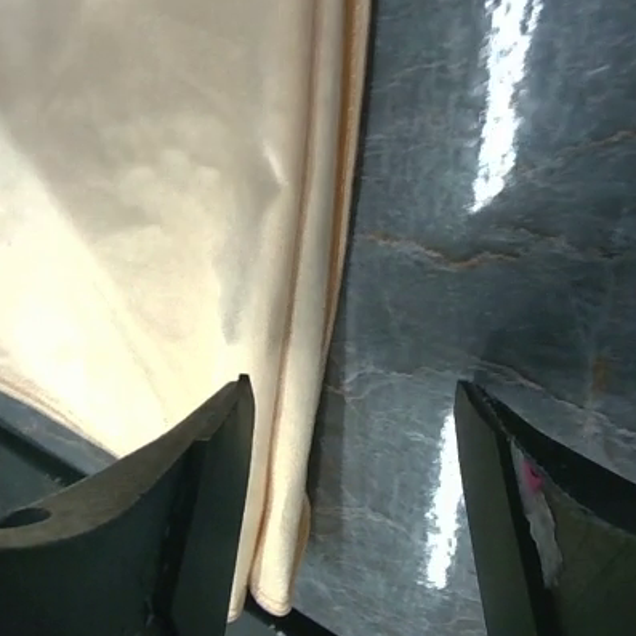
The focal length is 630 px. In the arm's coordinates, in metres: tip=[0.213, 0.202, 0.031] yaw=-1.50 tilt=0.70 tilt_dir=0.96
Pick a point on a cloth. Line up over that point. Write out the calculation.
Cloth: at (106, 111)
Spot straight below the gripper: (398, 359)
Error right in the picture ≈ -0.100 m
Error up in the picture ≈ 0.056 m
Picture right, in the arm's axes = (cos(yaw), sin(yaw)) = (cos(-1.50), sin(-1.50)) = (0.071, -0.997)
Picture up, in the arm's axes = (-sin(yaw), cos(yaw)) = (0.997, 0.071)
Move = error right × picture right + error up × picture up = -0.100 × (0.071, -0.997) + 0.056 × (0.997, 0.071) = (0.049, 0.104) m
Target = tip + move = (0.213, 0.202) + (0.049, 0.104) = (0.262, 0.306) m
Distance to move = √(0.049² + 0.104²) = 0.115 m
Lined up already (within 0.02 m)? 0.115 ≥ 0.02, so no
